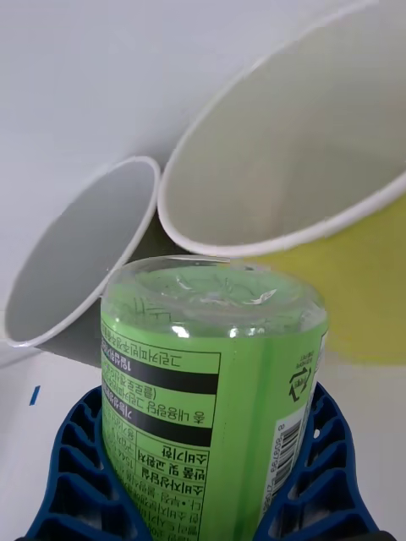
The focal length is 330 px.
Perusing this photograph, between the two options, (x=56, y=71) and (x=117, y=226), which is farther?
(x=117, y=226)

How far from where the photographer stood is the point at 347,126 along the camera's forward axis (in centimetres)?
28.5

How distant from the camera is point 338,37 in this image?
23.7 centimetres

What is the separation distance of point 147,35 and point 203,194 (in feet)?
0.43

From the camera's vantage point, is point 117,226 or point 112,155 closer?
point 112,155

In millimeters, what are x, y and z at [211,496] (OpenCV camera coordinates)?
(3, 53, 78)

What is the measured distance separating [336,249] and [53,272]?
0.32m

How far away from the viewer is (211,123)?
0.917 feet

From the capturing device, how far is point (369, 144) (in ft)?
0.96

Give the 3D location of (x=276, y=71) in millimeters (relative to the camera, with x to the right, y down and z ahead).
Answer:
(62, -163, 265)

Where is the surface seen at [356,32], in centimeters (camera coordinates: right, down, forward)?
(10.9, -16.8, 22.9)

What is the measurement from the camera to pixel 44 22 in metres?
0.25

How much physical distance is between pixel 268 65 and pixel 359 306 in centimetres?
20.2

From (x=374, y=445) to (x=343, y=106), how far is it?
11.20 inches

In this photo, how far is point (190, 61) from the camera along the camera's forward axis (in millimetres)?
272

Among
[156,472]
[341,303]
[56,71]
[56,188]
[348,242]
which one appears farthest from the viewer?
[56,188]

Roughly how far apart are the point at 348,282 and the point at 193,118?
0.726 feet

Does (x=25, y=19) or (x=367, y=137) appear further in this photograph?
(x=367, y=137)

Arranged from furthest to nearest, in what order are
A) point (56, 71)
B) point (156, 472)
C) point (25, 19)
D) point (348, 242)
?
point (56, 71), point (25, 19), point (348, 242), point (156, 472)

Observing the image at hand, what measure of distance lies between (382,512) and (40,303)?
352 mm

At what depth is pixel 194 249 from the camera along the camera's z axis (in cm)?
18.5

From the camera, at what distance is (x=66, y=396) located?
0.52 metres

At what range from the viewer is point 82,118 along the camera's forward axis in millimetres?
314
